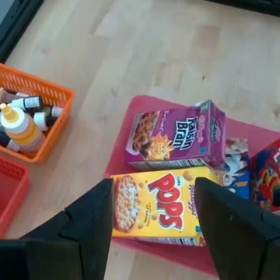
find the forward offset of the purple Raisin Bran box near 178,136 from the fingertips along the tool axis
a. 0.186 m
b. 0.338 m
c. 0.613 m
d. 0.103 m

a.

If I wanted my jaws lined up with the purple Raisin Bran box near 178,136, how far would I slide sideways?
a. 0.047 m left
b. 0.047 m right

b.

